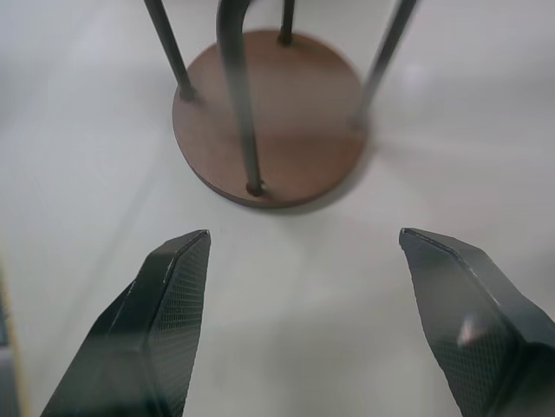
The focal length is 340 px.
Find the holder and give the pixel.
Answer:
(269, 113)

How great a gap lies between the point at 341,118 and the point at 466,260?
12.7 cm

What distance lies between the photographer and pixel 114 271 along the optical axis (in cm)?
16.2

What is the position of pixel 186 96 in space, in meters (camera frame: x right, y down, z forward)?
(-0.046, -0.060, 0.182)

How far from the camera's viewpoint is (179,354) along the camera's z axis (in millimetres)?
71

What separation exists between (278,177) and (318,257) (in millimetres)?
44

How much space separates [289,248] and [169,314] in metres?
0.104

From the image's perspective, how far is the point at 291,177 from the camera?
0.173 meters

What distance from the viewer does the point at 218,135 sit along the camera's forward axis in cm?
17.9

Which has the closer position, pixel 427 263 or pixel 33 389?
pixel 427 263

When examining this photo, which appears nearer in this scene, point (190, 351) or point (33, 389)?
point (190, 351)

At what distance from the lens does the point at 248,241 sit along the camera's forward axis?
0.168 m

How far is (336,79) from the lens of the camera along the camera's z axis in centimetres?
19.1

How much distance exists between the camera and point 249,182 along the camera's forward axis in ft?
0.533

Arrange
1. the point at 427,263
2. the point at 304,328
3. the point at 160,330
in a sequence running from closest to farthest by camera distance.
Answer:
the point at 160,330
the point at 427,263
the point at 304,328

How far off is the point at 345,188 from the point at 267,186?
41 millimetres

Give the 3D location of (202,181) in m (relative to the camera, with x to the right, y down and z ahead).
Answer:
(-0.036, -0.014, 0.176)

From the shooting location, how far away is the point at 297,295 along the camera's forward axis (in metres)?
0.157
